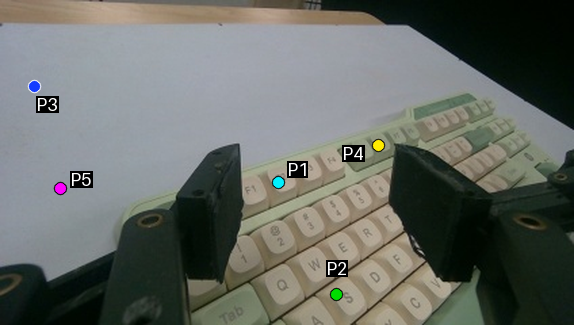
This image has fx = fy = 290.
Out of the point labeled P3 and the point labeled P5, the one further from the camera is the point labeled P3.
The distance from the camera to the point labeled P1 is 15.2 centimetres.
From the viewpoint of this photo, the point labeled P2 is 12.7 centimetres away.
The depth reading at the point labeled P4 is 19.9 centimetres.
